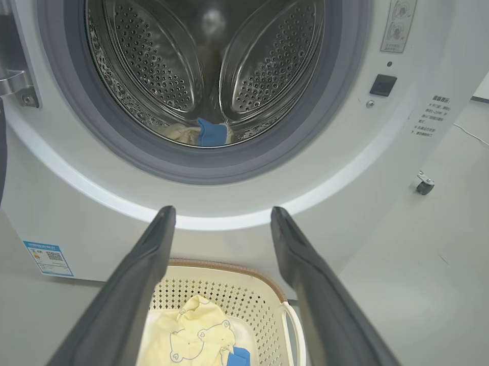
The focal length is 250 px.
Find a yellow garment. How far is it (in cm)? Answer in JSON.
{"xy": [192, 337], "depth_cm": 42.8}
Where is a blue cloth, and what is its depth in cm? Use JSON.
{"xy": [212, 138], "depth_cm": 36.6}
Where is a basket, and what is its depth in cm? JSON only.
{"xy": [246, 294], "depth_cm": 46.2}
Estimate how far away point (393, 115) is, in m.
0.276
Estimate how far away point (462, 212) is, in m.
0.907
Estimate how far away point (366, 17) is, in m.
0.228
